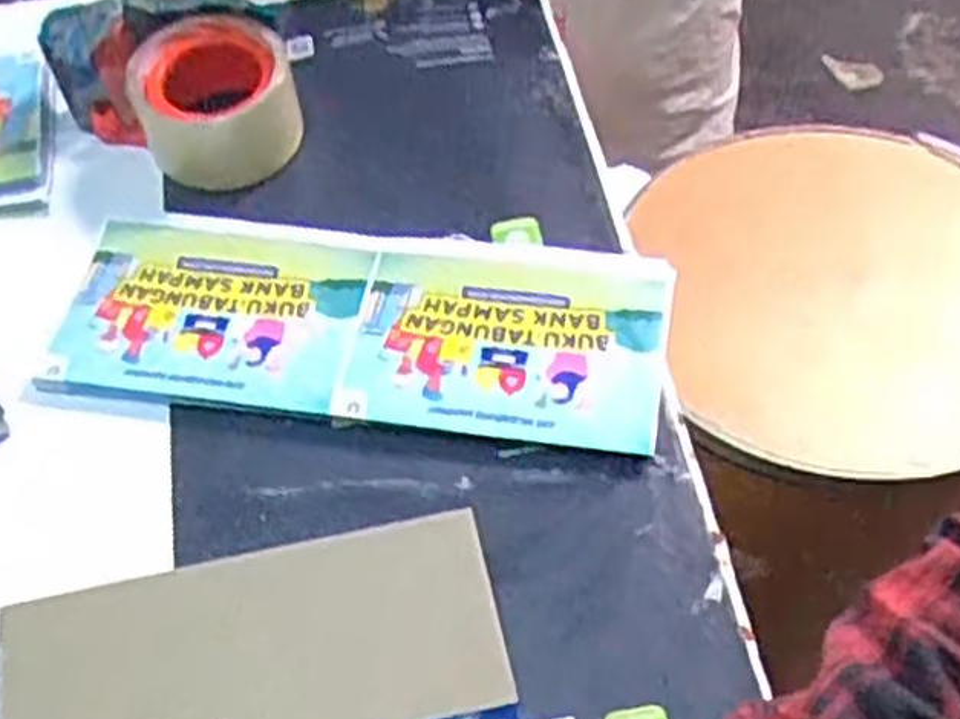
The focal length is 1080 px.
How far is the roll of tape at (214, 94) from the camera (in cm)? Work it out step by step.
Edges: (128, 101), (299, 102)
Real span: about 9.3 cm
Span in pixels = sqrt((299 - 128)^2 + (102 - 101)^2) = 171 px
Distance from the camera = focal length * real span / span in pixels = 1080 * 9.3 / 171 = 58.7 cm
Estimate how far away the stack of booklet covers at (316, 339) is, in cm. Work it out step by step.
Edges: (69, 306), (668, 371)
Real span: about 29.9 cm
Span in pixels = sqrt((668 - 69)^2 + (371 - 306)^2) = 603 px
Distance from the camera = focal length * real span / span in pixels = 1080 * 29.9 / 603 = 53.6 cm
